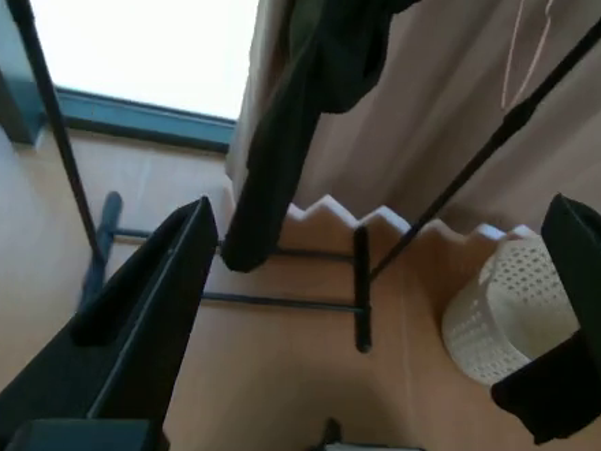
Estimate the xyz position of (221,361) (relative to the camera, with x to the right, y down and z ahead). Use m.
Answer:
(-0.208, 0.365, 1.220)

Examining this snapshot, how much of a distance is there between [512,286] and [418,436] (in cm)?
57.0

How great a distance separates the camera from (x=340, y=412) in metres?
1.218

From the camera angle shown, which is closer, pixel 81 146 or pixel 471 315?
pixel 471 315

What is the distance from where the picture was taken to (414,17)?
2.747ft

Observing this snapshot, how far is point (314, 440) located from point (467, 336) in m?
0.504

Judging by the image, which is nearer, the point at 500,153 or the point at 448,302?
the point at 500,153

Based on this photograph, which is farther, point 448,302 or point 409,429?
point 448,302

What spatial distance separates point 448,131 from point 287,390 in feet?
2.694

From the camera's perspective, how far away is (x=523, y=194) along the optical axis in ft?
4.374

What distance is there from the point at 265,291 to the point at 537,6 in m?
0.982

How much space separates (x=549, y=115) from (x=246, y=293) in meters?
0.941

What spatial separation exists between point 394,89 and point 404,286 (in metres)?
0.680

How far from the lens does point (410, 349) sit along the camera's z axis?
1.346 metres

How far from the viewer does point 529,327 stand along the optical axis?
4.607ft

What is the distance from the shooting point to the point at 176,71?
4.455 feet

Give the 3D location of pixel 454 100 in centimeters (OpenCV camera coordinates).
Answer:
(36.5, -29.8, 103.1)

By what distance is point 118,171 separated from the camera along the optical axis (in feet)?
4.602

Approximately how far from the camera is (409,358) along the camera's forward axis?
4.368ft

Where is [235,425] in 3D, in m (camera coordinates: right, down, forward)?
(-0.164, 0.511, 1.154)

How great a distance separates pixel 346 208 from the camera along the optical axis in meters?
1.502
